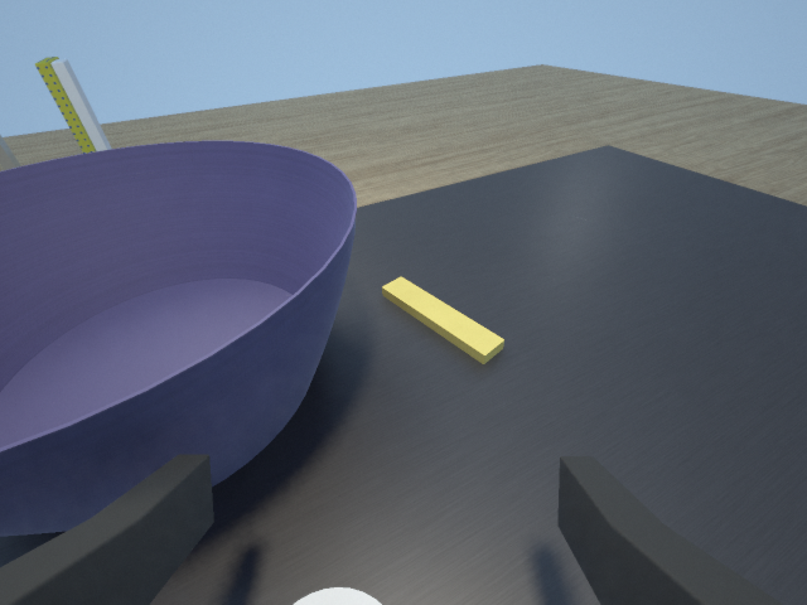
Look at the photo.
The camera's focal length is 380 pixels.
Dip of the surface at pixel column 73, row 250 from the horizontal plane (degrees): 69°
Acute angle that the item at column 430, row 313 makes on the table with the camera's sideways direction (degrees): 48°
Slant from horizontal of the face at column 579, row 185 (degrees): 0°
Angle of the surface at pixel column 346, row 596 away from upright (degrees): 90°
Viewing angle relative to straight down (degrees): 51°
